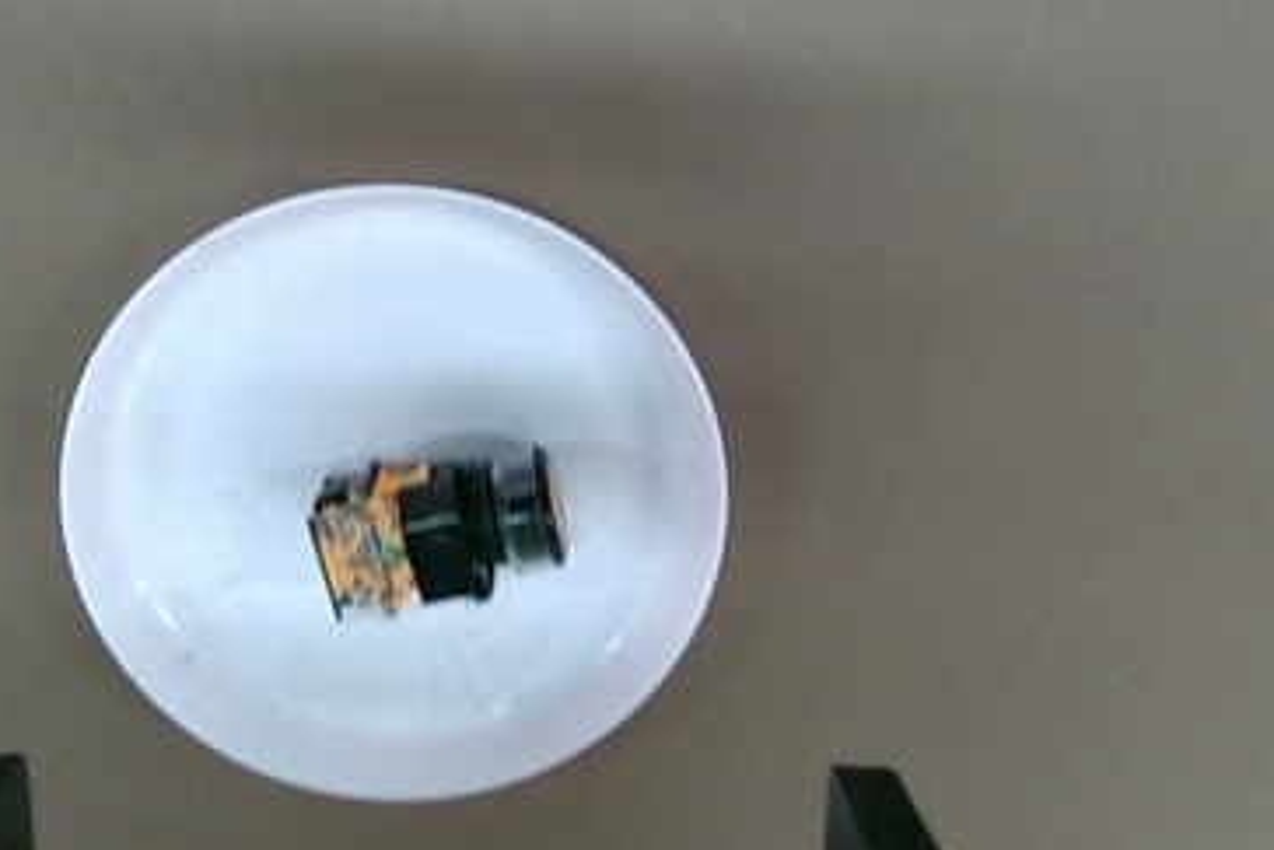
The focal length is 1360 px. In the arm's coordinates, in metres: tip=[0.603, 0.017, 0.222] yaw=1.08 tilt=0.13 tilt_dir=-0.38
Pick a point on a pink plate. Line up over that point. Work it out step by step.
Pink plate: pixel (397, 320)
Spot straight below the gripper: (470, 331)
Error right in the image ≈ -0.020 m
Error up in the image ≈ 0.003 m
Image right, in the arm's axes = (cos(yaw), sin(yaw)) = (cos(1.08), sin(1.08)) = (0.471, 0.882)
Image up, in the arm's axes = (-sin(yaw), cos(yaw)) = (-0.882, 0.471)
Move = error right · image right + error up · image up = -0.020 · (0.471, 0.882) + 0.003 · (-0.882, 0.471) = (-0.012, -0.016) m
New position = tip + move = (0.603, 0.017) + (-0.012, -0.016) = (0.591, 0.001) m
Length of the move = √((-0.012)² + (-0.016)²) = 0.02000 m
Already lined up (within 0.02 m)? 0.02000 ≥ 0.02, so no
